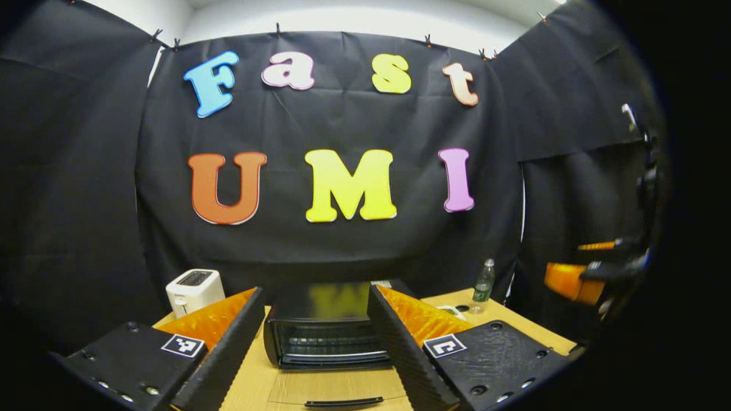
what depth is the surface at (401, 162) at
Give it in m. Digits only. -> 0.876
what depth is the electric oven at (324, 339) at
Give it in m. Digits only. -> 0.485
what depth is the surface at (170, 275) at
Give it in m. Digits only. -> 0.656
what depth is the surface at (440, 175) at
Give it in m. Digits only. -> 0.898
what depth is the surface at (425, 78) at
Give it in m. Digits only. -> 0.904
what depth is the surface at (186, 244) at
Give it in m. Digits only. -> 0.665
